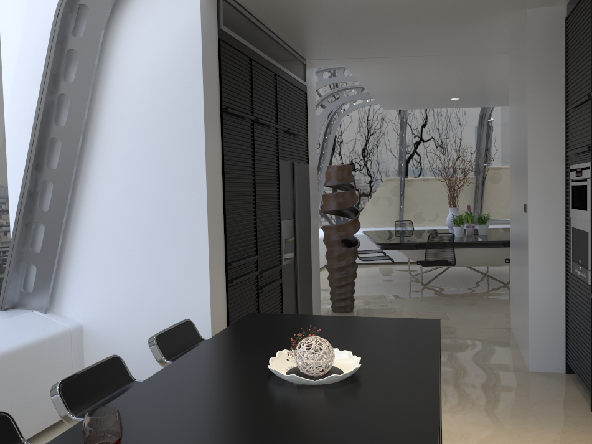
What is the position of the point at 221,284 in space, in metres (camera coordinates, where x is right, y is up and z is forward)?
(-0.50, -0.42, 3.73)

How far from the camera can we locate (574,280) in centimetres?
411

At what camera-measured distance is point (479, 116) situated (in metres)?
10.8

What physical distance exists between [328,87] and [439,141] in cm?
313

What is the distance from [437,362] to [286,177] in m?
3.26

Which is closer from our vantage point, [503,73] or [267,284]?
[267,284]

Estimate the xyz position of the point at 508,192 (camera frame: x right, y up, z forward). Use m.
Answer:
(4.33, 0.61, 11.25)

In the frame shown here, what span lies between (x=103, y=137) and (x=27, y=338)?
1366 mm

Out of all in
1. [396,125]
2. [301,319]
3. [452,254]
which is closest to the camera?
[301,319]

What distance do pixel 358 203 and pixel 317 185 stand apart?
5296 mm

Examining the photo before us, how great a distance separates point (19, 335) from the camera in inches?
135

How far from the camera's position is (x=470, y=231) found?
886cm

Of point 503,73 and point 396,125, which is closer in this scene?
point 503,73

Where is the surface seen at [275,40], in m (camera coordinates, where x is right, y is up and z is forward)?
(-0.18, 1.60, 4.85)

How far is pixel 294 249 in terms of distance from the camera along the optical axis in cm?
535

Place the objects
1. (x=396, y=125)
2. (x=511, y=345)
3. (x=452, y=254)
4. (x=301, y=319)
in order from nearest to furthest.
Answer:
(x=301, y=319) → (x=511, y=345) → (x=452, y=254) → (x=396, y=125)

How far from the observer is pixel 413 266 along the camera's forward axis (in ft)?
35.5

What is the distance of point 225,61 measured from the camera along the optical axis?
3.82m

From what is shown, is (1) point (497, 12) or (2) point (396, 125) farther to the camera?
(2) point (396, 125)

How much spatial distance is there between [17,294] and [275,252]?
203 centimetres

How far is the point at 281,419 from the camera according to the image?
158 cm

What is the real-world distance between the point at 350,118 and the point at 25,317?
8144 mm

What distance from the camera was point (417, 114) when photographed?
1075 centimetres
